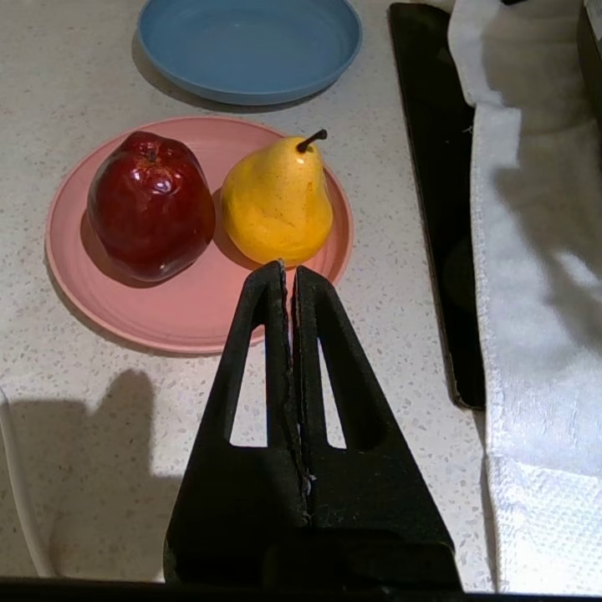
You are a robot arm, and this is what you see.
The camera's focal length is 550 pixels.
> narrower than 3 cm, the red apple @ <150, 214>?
No.
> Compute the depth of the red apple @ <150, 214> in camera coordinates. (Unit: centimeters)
29.2
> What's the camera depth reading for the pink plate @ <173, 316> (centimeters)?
33.8
